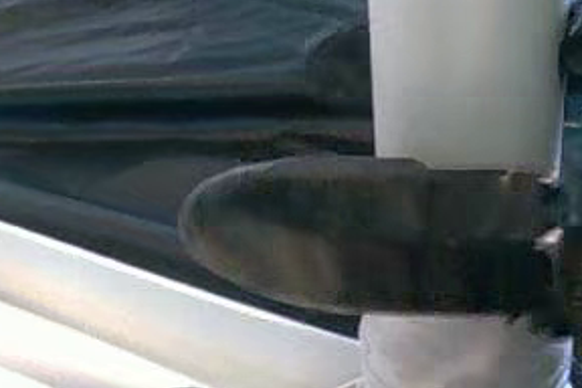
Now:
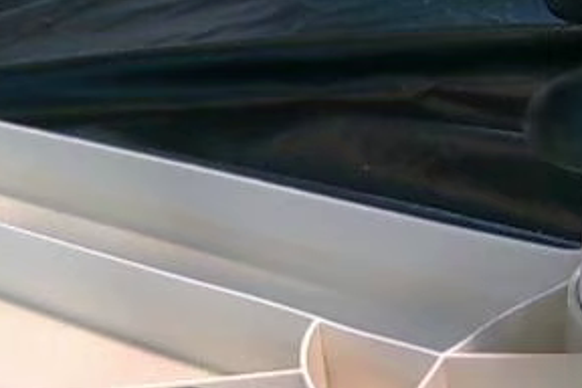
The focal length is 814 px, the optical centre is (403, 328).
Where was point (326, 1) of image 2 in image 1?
[206, 39]
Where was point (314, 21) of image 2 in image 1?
[189, 59]
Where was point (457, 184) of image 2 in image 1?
hidden
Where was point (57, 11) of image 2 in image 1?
out of view
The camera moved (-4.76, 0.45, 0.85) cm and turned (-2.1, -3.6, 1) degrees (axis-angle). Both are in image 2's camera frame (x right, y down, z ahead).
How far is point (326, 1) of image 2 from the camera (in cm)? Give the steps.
Match in image 1: (206, 39)
Lens distortion: small
Corrected for the turn = (206, 39) rotated by (2.1, 3.6, -1) degrees = (252, 12)
Parallax in x = 252 - 326 = -74 px
Pixels from centre = 252 - 403 = -151 px
Depth = (focal length * move right - pixels from centre * move ahead) / parallax = (814 * (-4.76) - (-151) * 0.85) / (-74) = (-3874.64 - (-128.35)) / (-74) = -3746.29 / (-74) = 50.6 cm
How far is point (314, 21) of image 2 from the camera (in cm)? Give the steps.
Match in image 1: (189, 59)
Lens distortion: small
Corrected for the turn = (189, 59) rotated by (2.1, 3.6, -1) degrees = (236, 33)
Parallax in x = 236 - 314 = -78 px
Pixels from centre = 236 - 403 = -167 px
Depth = (focal length * move right - pixels from centre * move ahead) / parallax = (814 * (-4.76) - (-167) * 0.85) / (-78) = (-3874.64 - (-141.95)) / (-78) = -3732.69 / (-78) = 47.9 cm
